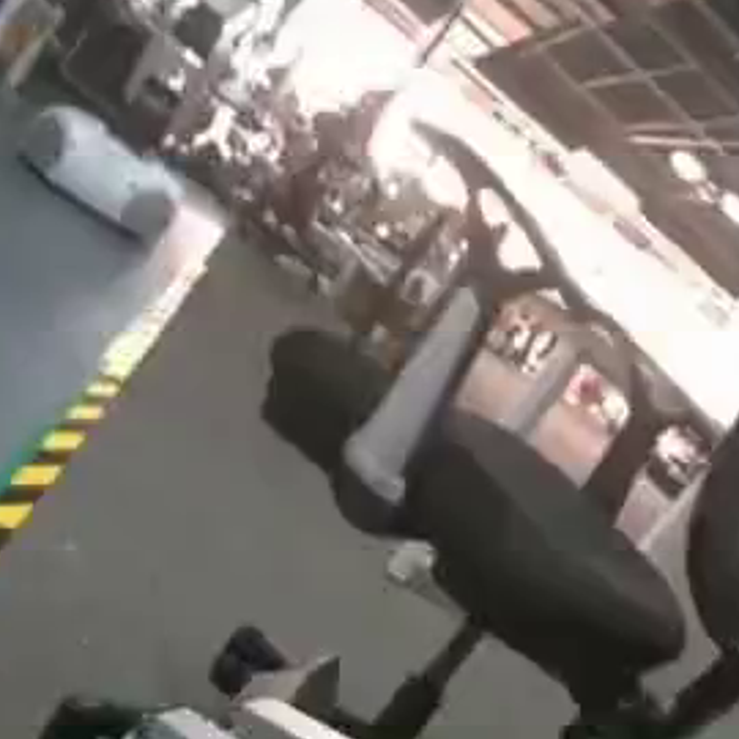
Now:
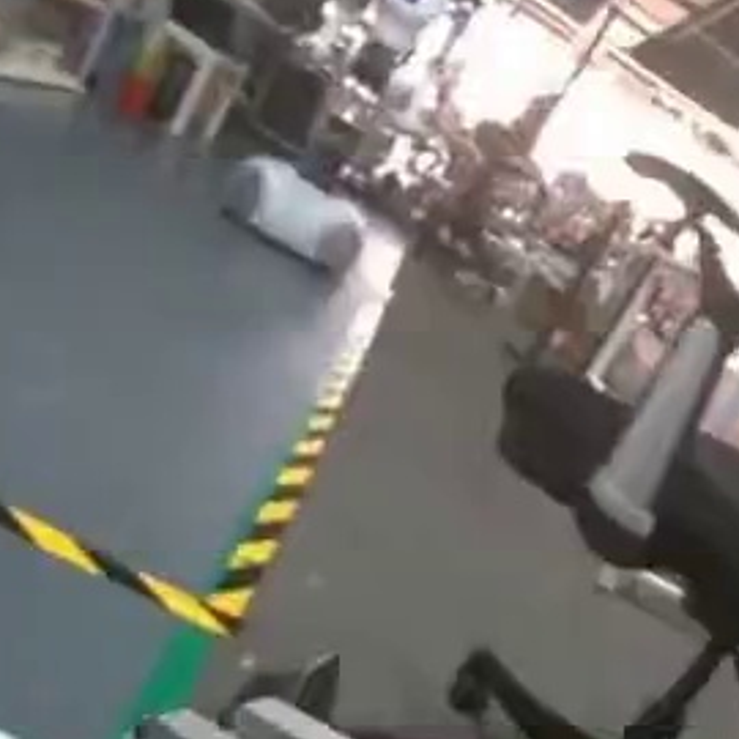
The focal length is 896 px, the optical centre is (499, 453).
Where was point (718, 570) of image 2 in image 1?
[469, 542]
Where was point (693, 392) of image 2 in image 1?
[452, 362]
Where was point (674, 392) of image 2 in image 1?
[432, 359]
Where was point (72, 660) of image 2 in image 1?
out of view
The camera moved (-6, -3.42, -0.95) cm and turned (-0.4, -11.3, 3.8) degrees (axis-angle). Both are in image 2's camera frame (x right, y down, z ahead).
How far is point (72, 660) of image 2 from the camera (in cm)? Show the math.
In image 1: out of view, so can't triangulate
Depth ~ 97.3 cm
